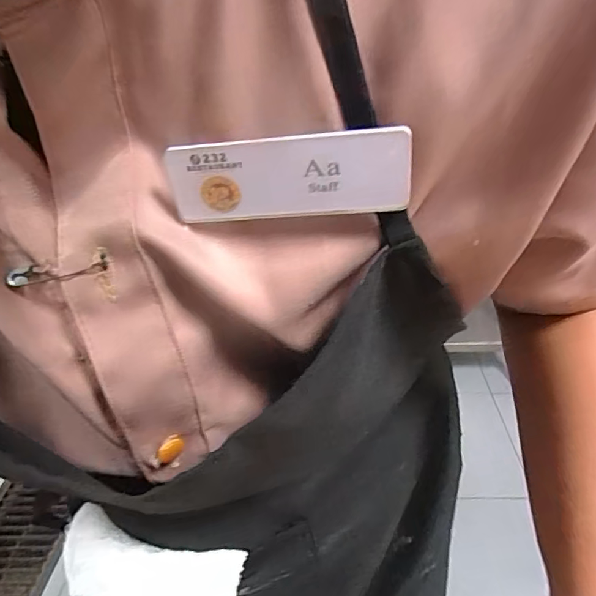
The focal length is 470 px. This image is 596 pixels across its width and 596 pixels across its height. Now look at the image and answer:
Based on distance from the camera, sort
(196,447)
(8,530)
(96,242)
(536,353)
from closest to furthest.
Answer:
(96,242)
(196,447)
(536,353)
(8,530)

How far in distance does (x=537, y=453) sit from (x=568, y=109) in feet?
0.733

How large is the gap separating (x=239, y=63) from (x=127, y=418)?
12.8 centimetres

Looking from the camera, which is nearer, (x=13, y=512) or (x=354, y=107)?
(x=354, y=107)

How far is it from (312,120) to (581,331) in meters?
0.218

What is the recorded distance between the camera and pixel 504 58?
0.133 m

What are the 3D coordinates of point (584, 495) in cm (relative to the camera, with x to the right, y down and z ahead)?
(15.3, 10.5, 25.0)

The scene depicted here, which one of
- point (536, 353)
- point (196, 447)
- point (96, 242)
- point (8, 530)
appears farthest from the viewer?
point (8, 530)

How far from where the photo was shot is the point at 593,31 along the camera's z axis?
0.413 feet

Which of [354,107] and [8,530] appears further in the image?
[8,530]

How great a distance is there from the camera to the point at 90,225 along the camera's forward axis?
154mm

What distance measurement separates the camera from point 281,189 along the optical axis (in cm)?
14.9

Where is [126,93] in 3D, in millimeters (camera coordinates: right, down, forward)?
(-54, -65, 148)

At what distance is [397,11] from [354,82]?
2.2 cm

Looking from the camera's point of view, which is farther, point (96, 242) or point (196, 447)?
point (196, 447)

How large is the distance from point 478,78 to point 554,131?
0.090 feet

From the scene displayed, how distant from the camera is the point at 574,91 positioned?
0.133 metres

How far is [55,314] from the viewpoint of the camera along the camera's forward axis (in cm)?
16.7

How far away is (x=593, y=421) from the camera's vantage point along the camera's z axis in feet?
0.854

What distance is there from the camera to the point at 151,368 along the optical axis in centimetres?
16.9

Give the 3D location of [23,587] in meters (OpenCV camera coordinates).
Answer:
(-0.812, 0.858, 1.388)

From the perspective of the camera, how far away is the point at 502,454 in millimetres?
1139

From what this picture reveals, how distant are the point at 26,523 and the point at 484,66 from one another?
1822 mm
